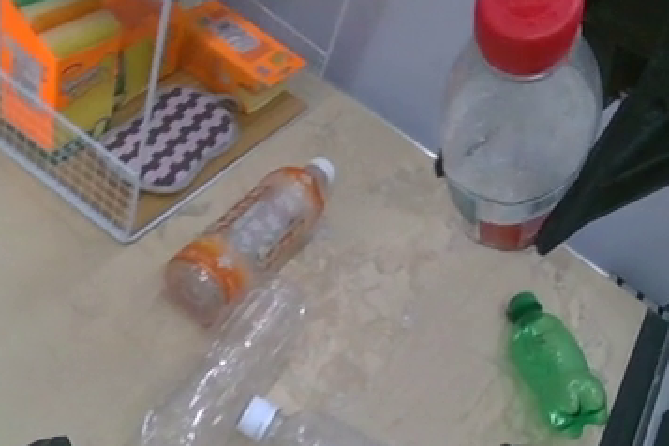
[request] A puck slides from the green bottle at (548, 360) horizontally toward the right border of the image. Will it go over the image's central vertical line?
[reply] no
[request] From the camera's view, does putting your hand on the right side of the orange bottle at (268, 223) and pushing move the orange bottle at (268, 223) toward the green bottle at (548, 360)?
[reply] no
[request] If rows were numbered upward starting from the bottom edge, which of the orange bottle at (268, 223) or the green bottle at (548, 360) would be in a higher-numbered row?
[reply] the orange bottle
